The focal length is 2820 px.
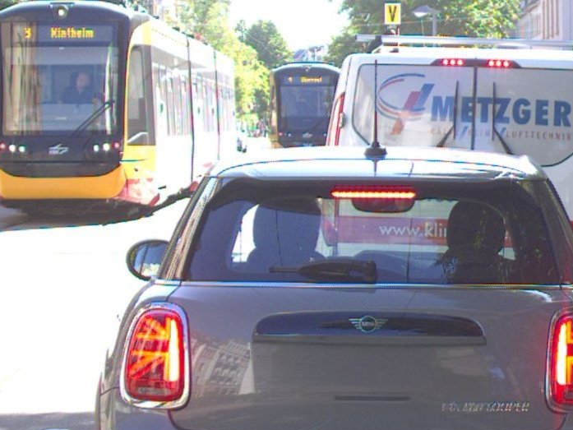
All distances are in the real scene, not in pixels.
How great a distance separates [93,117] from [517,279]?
3561 cm

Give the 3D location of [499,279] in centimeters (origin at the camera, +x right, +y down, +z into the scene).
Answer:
(65, 19, 859)

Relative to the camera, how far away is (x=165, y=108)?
4463 centimetres

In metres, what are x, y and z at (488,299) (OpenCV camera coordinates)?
(0.60, 0.25, 8.38)

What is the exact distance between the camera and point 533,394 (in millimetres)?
8322

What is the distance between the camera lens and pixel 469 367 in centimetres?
833

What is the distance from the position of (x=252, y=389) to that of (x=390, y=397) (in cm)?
41

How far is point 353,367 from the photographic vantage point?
8.35 m

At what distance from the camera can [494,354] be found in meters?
8.33

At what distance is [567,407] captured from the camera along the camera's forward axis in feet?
27.0

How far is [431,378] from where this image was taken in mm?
8326

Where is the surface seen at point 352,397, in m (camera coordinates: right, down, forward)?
(0.19, 0.53, 8.30)

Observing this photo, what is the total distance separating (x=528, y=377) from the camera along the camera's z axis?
8330mm

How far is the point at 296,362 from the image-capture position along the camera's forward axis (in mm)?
8395
